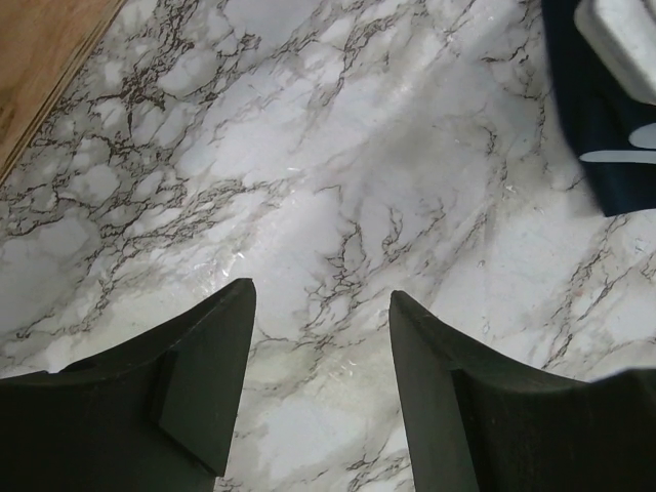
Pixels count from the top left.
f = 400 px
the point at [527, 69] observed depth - 0.248 metres.
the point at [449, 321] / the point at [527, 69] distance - 0.167 metres.
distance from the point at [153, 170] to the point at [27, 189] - 0.085 metres.
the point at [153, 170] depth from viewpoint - 0.258 metres.
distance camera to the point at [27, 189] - 0.260 metres.
